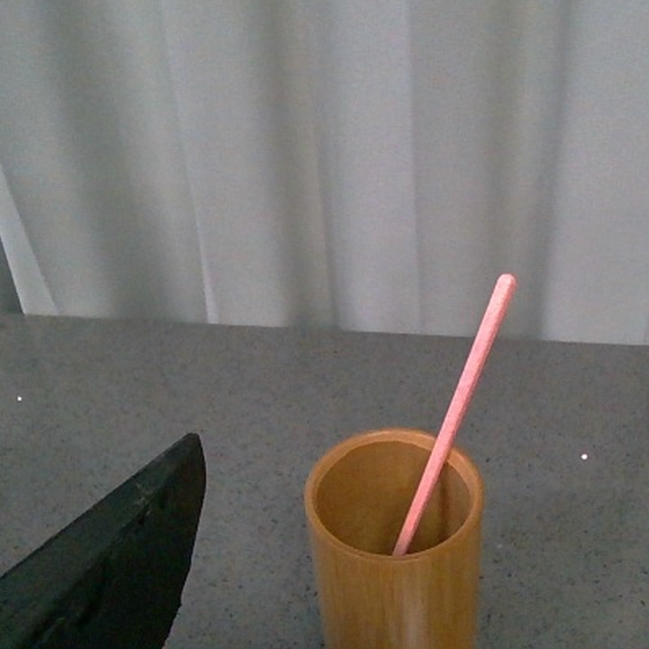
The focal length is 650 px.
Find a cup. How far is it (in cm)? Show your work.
Position in the image: (399, 617)
Endpoints: (313, 559), (478, 559)
Size in pixels = 478 - 313 = 165 px
True size ≈ 7.3 cm
Depth = focal length · true size / size in pixels = 650 · 7.3 / 165 = 28.8 cm
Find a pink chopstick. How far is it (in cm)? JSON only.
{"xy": [505, 286], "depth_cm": 29.0}
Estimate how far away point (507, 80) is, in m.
0.533
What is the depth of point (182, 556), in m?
0.091
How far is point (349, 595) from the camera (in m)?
0.277
